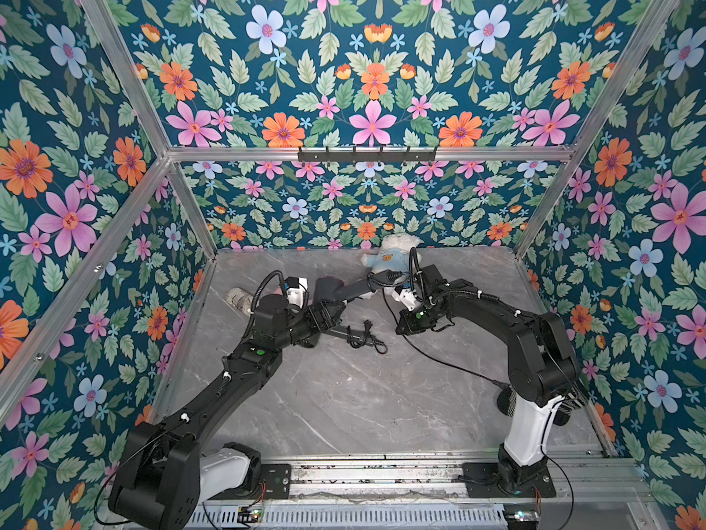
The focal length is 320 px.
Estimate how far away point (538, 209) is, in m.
1.109
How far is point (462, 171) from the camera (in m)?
1.018
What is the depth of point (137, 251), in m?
0.866
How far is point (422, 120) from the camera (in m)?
0.887
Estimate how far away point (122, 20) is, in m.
0.719
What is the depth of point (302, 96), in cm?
83.8
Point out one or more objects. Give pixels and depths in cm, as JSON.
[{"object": "black cord of grey dryer", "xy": [381, 347], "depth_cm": 96.1}, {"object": "black hook rail", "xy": [354, 157], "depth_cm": 92.2}, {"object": "aluminium front rail", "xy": [624, 481], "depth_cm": 76.5}]
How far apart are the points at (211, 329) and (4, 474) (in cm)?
53.3
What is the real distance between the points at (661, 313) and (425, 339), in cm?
54.5
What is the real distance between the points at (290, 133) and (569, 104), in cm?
75.8
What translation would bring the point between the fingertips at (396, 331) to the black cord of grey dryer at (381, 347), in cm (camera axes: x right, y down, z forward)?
-4.5, 5.1, 1.8
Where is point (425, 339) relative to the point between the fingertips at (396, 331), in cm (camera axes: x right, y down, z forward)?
9.5, 3.2, 4.8
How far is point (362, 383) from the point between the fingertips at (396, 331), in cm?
17.7
